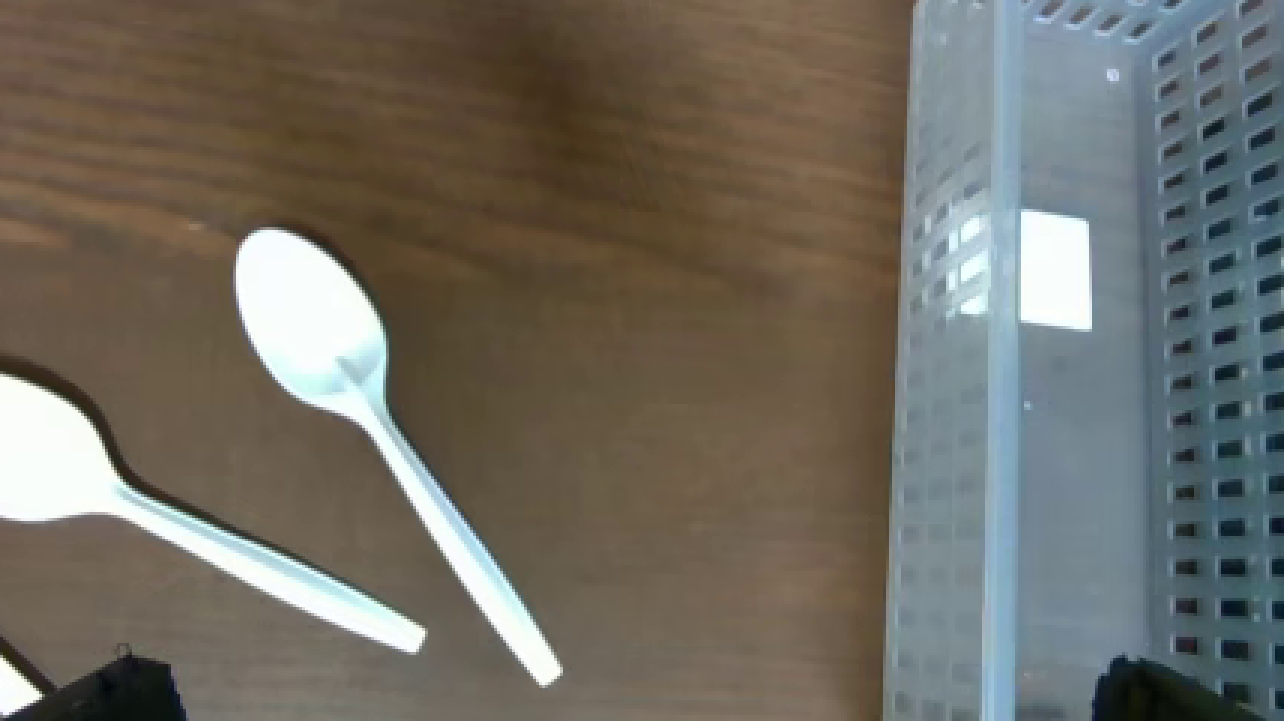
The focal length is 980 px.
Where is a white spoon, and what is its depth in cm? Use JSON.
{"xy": [309, 318], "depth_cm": 31.3}
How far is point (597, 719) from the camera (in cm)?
31.1
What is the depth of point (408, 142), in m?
0.338
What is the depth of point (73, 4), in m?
0.325
